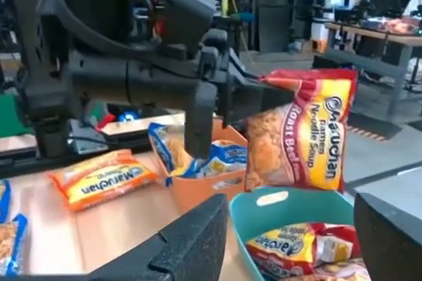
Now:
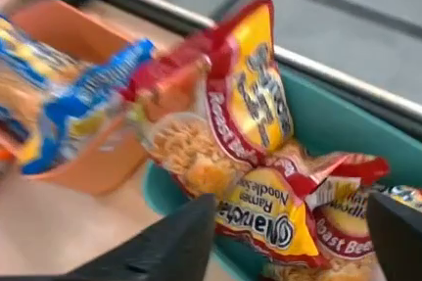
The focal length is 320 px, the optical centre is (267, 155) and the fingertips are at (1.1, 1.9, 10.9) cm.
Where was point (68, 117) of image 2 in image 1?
[215, 157]
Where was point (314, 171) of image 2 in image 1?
[328, 223]
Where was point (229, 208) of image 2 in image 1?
[268, 240]
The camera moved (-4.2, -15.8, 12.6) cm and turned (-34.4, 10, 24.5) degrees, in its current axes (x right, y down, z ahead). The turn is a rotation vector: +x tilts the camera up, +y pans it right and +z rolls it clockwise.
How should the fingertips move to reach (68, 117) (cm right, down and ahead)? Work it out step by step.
Same point in image 1: (215, 157)
Lens distortion: small
With the camera's turn undone = (215, 157) rotated by (34.4, -10, -24.5) degrees = (100, -16)
Parallax in y = -16 − 117 = -133 px
Pixels from centre = -16 − 155 = -171 px
Depth = (focal length × move down − pixels from centre × move ahead) ÷ parallax = (320 × (-15.8) − (-171) × 12.6) ÷ (-133) = (-5056 − (-2154.6)) ÷ (-133) = -2901.4 ÷ (-133) = 21.8 cm
Right of the camera ≈ -13.7 cm
Down from the camera ≈ -2.6 cm
From the fingertips = (right, down, depth) − fingertips = (-13.7, -2.6, 21.8) − (1.1, 1.9, 10.9) = (-14.8, -4.5, 10.9) cm
Would closing now pinch that exact spot? no
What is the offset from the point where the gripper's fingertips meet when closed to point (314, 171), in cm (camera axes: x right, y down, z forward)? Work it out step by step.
Same point in image 1: (328, 223)
Lens distortion: small
With the camera's turn undone = (328, 223) rotated by (34.4, -10, -24.5) degrees = (254, 8)
Parallax in y = 8 − 171 = -163 px
Pixels from centre = 8 − 155 = -147 px
Depth = (focal length × move down − pixels from centre × move ahead) ÷ parallax = (320 × (-15.8) − (-147) × 12.6) ÷ (-163) = (-5056 − (-1852.2)) ÷ (-163) = -3203.8 ÷ (-163) = 19.7 cm
Right of the camera = (x − centre x) × depth ÷ focal length = (314 − 267) × 19.7 ÷ 320 = 2.9 cm
Down from the camera = (y − centre y) × depth ÷ focal length = (171 − 155) × 19.7 ÷ 320 = 1.0 cm
From the fingertips = (right, down, depth) − fingertips = (2.9, 1.0, 19.7) − (1.1, 1.9, 10.9) = (1.8, -0.9, 8.8) cm
Would closing now pinch that exact spot? no
